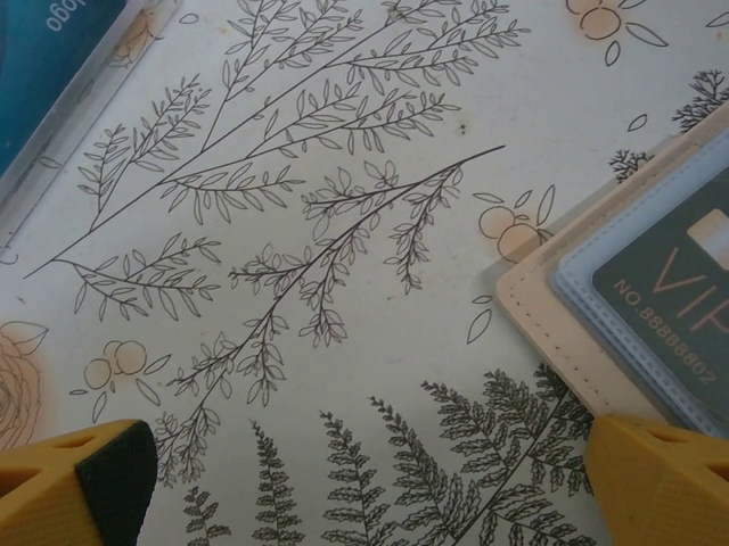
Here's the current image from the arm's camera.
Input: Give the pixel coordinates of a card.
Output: (672, 267)
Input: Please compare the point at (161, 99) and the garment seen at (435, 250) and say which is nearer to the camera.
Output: no garment visible
